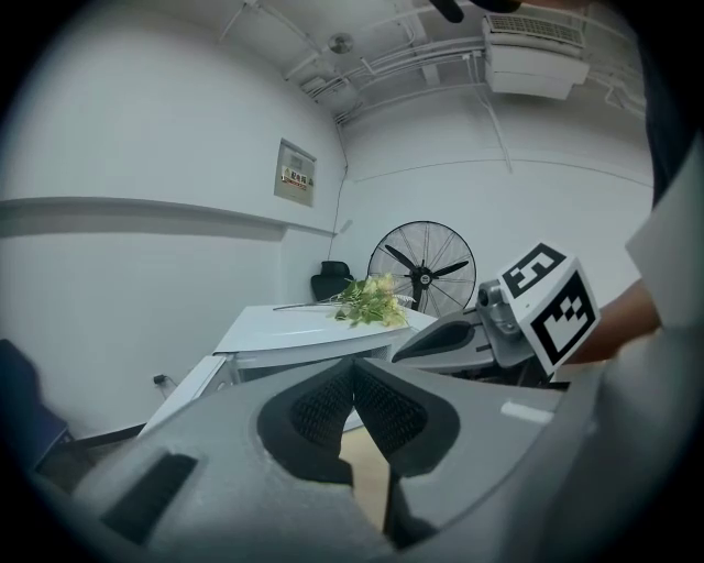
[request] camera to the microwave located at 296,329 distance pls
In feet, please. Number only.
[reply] 1.0
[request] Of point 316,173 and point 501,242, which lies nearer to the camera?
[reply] point 501,242
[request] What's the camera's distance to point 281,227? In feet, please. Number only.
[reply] 4.6
